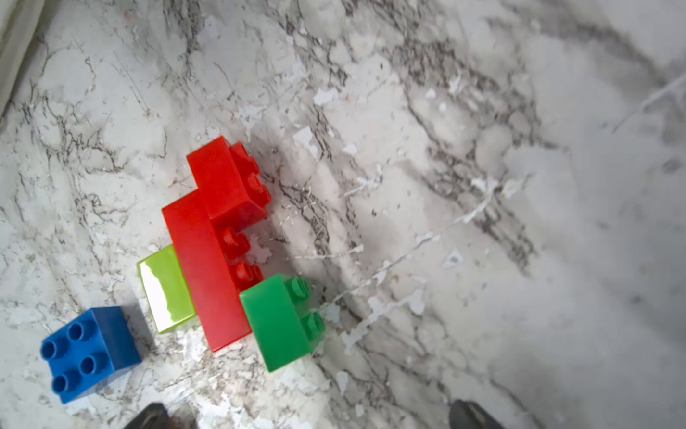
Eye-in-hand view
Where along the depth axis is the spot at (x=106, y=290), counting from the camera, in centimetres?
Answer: Depth: 15.9 cm.
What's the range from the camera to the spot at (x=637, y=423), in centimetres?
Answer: The depth is 13.9 cm.
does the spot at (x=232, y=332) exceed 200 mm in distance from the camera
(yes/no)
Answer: No.
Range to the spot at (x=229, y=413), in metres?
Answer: Around 0.144 m.
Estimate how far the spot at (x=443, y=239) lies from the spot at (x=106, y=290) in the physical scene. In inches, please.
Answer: 7.0 in
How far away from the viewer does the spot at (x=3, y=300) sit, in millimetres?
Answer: Somewhere near 160 mm.
